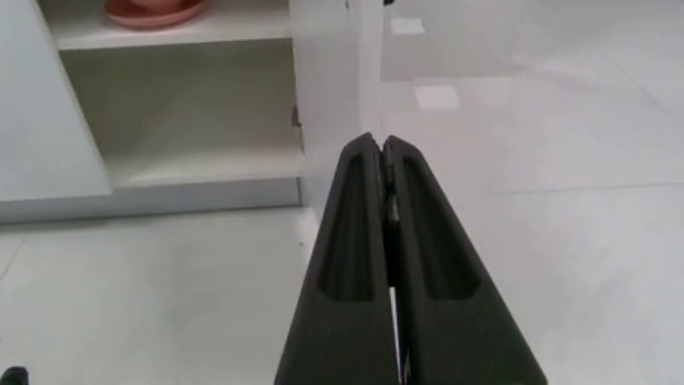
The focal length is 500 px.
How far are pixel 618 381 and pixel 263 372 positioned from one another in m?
0.540

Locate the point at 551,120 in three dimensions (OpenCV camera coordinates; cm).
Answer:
(52.6, -18.0, 120.1)

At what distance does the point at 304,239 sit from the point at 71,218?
49.0 cm

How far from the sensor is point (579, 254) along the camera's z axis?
913mm

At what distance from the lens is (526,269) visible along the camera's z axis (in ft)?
2.924

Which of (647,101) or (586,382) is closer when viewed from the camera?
(586,382)

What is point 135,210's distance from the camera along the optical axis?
101.2 centimetres

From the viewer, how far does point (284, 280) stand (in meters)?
0.893

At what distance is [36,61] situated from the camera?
0.741m

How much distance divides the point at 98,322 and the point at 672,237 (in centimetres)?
106.3

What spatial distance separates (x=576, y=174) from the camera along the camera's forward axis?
106.1 centimetres

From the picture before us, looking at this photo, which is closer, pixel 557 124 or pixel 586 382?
pixel 586 382

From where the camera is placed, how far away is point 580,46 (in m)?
1.452

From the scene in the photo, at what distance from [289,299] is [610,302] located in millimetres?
552

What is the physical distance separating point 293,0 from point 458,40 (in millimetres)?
751

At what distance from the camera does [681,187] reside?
102.4cm

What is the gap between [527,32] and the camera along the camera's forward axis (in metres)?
1.522

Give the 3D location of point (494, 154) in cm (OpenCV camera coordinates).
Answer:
(35.2, -8.6, 111.2)

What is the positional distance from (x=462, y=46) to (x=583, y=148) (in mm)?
431

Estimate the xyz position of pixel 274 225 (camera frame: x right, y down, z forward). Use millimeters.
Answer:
(-133, 67, 985)
